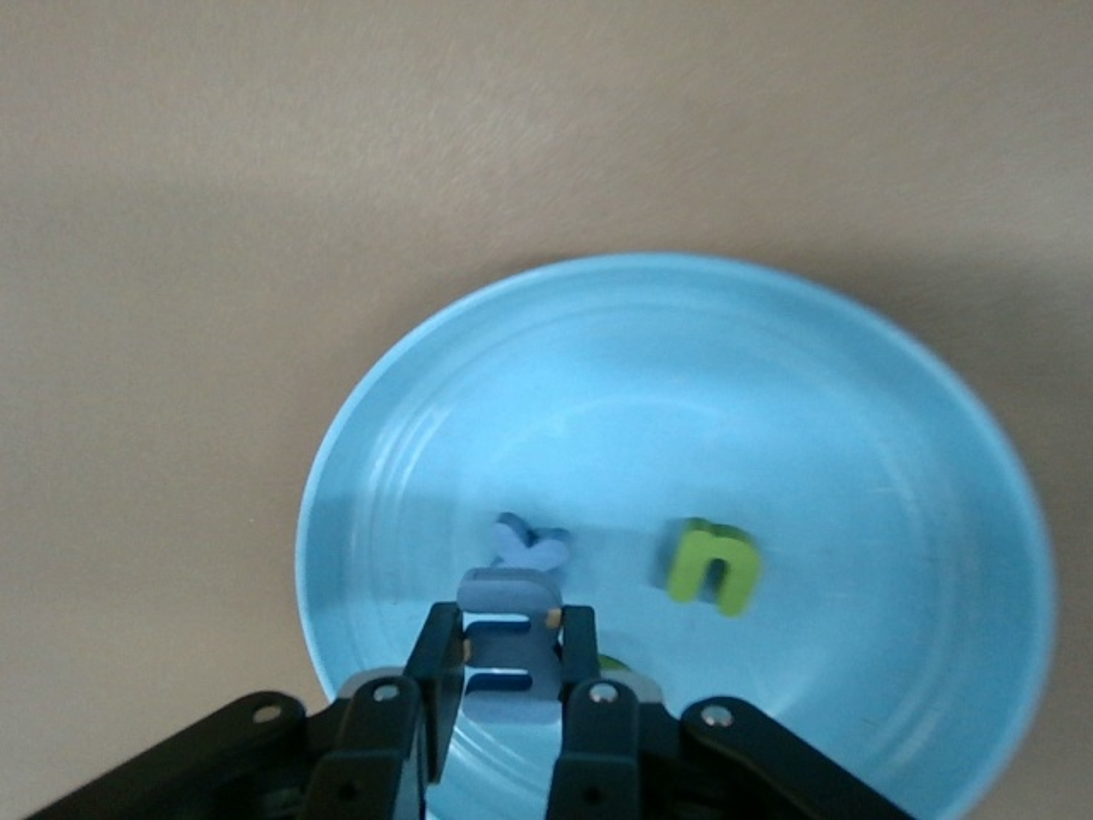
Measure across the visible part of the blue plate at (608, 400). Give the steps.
True size ≈ 18.4 cm
Edge pixels: (329, 435), (1053, 586)
Size in the image = √((1053 − 329)² + (586 − 435)²) = 740 px
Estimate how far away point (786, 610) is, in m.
0.194
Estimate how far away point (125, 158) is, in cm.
19.5
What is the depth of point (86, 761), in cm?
26.4
